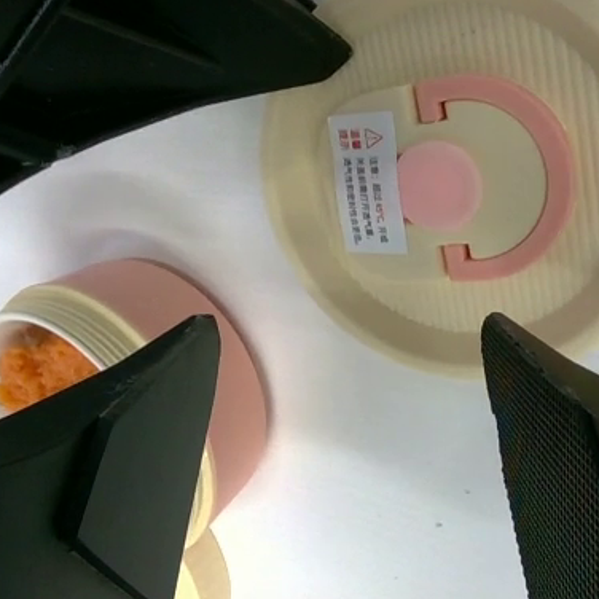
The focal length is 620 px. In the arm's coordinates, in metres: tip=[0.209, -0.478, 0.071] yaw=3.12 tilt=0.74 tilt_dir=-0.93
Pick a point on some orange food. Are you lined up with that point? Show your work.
Orange food: pixel (40, 367)
Spot straight below the gripper: (426, 268)
Error right in the picture ≈ -0.137 m
Error up in the picture ≈ -0.050 m
Picture right, in the arm's axes = (cos(yaw), sin(yaw)) = (cos(3.12), sin(3.12)) = (-1.000, 0.022)
Picture up, in the arm's axes = (-sin(yaw), cos(yaw)) = (-0.022, -1.000)
Move = error right × picture right + error up × picture up = -0.137 × (-1.000, 0.022) + (-0.050) × (-0.022, -1.000) = (0.138, 0.047) m
New position = tip + move = (0.209, -0.478) + (0.138, 0.047) = (0.347, -0.431) m
Length of the move = √(0.138² + 0.047²) = 0.146 m
Lined up (within 0.02 m)? 0.146 ≥ 0.02, so no
